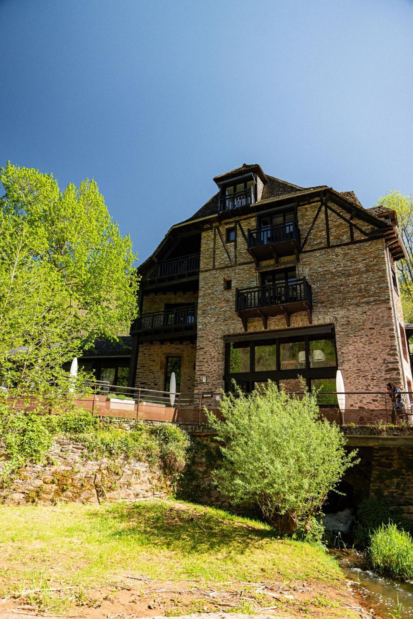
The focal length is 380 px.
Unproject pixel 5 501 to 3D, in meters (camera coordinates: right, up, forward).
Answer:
(-4.77, -4.55, 9.03)

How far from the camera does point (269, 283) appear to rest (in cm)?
1730

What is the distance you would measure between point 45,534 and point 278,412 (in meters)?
5.67

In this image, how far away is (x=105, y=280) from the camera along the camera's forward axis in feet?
57.1

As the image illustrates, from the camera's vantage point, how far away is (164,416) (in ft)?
41.1

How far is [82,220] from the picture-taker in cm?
1741

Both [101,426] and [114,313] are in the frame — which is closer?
[101,426]

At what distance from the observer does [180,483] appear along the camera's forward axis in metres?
11.7

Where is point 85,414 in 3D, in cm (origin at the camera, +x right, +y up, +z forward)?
(-319, -278, 1010)

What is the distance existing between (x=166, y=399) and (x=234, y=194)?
34.5 ft

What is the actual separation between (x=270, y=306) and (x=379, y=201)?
42.1ft

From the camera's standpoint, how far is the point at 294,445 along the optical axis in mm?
8695

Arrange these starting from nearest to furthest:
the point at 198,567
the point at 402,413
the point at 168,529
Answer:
1. the point at 198,567
2. the point at 168,529
3. the point at 402,413

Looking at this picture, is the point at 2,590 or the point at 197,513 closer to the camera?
the point at 2,590

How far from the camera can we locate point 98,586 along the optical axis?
5602 millimetres

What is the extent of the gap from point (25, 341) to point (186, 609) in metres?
6.15

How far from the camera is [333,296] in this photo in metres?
15.2

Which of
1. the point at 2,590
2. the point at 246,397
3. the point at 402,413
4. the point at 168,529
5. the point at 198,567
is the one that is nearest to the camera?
the point at 2,590

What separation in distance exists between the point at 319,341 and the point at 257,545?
859cm

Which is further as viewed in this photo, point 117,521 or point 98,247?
point 98,247

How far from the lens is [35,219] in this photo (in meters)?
16.5

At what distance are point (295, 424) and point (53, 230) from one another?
1339 cm

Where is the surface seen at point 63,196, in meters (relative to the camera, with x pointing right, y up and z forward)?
(-6.52, 5.16, 17.36)
